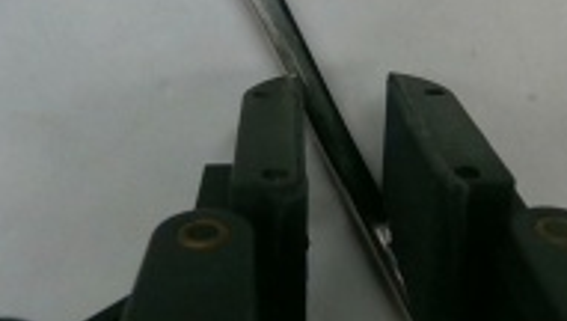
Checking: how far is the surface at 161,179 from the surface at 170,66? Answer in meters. 0.019 meters
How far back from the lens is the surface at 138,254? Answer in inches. 4.4 inches
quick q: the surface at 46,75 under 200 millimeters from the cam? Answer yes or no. yes
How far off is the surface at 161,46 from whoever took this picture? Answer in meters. 0.110 meters
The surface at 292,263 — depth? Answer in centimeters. 7.5 centimeters
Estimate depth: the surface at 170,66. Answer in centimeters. 11.0 centimeters
